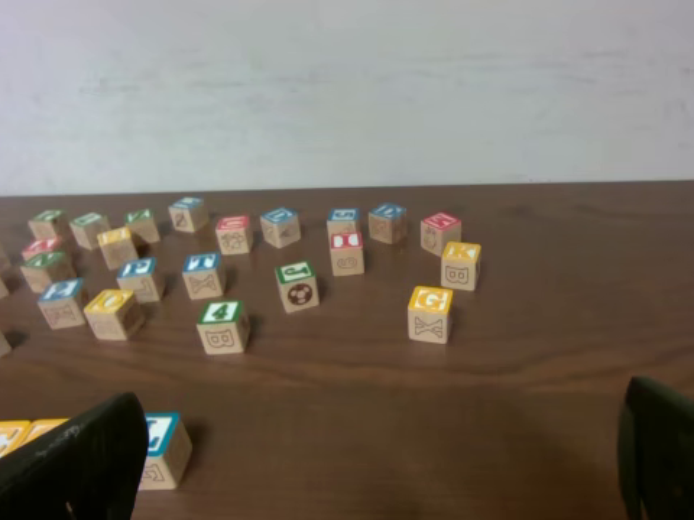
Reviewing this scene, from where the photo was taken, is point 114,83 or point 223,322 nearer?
point 223,322

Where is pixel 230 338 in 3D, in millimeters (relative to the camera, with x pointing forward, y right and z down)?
(358, -87, 59)

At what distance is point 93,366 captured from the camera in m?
0.37

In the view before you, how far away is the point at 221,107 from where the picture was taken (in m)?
0.60

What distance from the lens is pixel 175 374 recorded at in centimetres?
35.2

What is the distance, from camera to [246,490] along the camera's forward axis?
0.874 feet

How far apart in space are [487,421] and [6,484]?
0.880 ft

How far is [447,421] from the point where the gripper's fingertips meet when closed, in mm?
215

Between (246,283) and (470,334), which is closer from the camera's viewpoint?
(470,334)

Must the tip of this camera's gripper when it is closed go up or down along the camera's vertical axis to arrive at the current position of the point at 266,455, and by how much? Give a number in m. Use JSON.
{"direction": "down", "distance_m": 0.083}

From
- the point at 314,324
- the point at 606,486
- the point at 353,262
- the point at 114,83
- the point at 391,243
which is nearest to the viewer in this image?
the point at 606,486

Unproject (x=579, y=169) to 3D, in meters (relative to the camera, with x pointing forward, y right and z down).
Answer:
(0.578, 0.296, -0.115)

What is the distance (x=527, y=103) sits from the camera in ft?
1.79

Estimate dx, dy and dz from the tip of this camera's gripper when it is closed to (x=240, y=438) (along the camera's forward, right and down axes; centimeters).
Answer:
(20.2, -7.1, 7.7)

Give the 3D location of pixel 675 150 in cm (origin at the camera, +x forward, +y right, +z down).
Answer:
(54.9, 40.4, -13.4)

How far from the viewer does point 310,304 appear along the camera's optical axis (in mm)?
405

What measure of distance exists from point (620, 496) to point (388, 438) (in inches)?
5.07

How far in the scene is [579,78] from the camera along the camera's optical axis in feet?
1.72

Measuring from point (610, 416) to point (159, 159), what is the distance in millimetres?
603

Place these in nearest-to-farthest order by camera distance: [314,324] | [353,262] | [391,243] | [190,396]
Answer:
[190,396]
[314,324]
[353,262]
[391,243]

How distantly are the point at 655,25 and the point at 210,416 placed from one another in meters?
0.58

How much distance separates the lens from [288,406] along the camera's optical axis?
0.32m

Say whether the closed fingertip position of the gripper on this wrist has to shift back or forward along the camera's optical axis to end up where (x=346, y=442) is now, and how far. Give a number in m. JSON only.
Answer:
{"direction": "forward", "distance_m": 0.191}

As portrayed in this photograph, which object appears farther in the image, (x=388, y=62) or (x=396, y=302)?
(x=388, y=62)

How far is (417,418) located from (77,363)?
0.27m

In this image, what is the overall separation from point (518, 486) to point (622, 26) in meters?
0.49

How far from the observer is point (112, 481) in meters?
0.08
